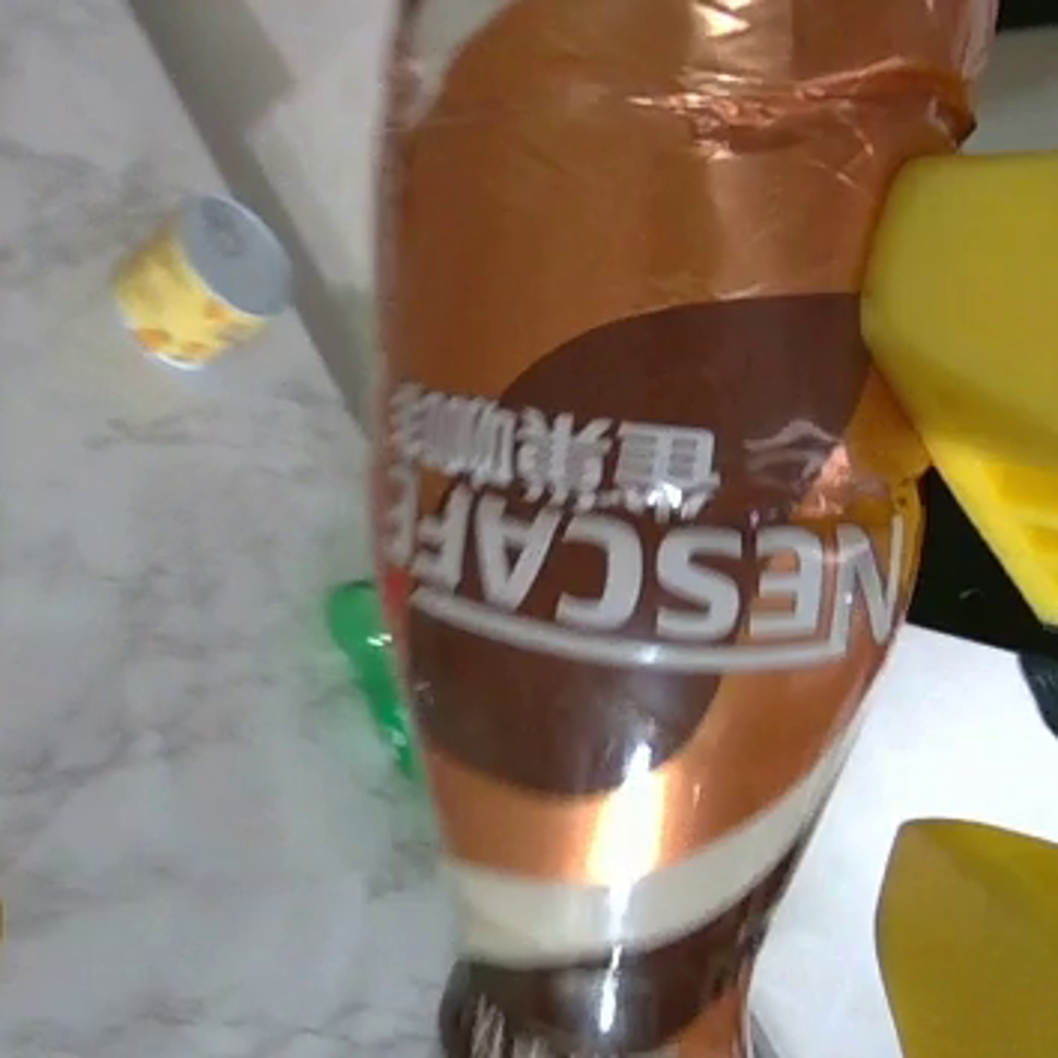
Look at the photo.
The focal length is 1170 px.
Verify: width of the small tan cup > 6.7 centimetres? yep
